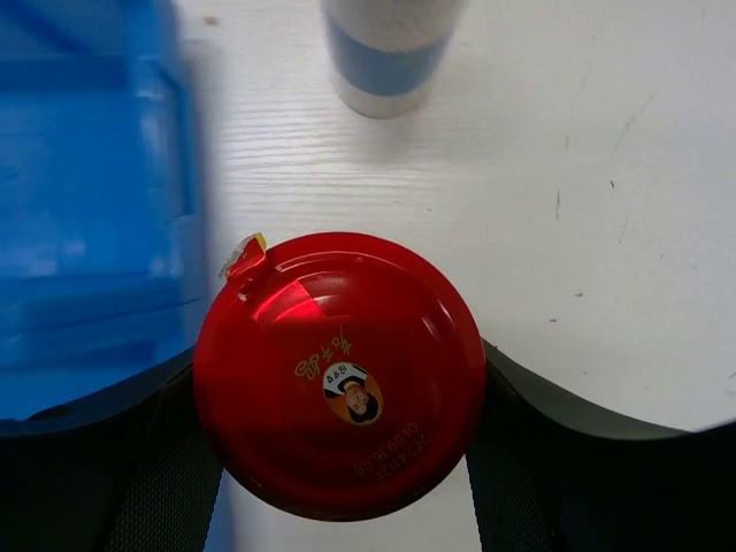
What's the depth of the red-lidded jar near x=339, y=373 in this frame, in cm? Tell me briefly.

9.9cm, roughly.

What's the z-distance of the spot at pixel x=261, y=507 from the camera, in cm? Tell me briefly.

About 27.9cm from the camera.

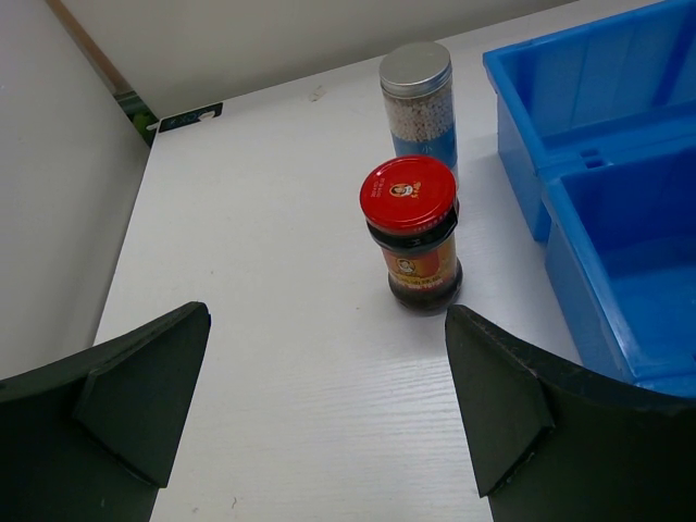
What's the depth of the red-lidded jar near x=411, y=234 in this frame, in cm? Tell me briefly.

28.5cm, roughly.

What's the z-distance of the silver-capped shaker near x=418, y=103 from the camera, in cm? Tell me briefly.

About 34.4cm from the camera.

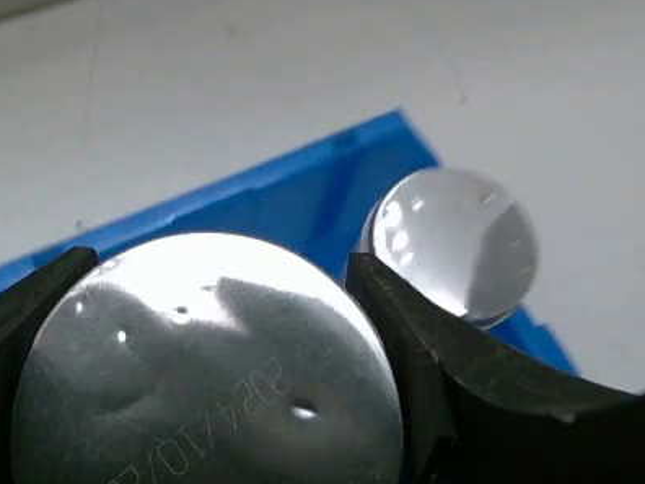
What's the depth of the silver-capped shaker near x=209, y=401 in this frame, in cm? Tell me briefly.

8.7cm, roughly.

What's the z-distance of the spot at pixel x=393, y=351 from the camera, in cm? Tell me briefly.

About 9.4cm from the camera.

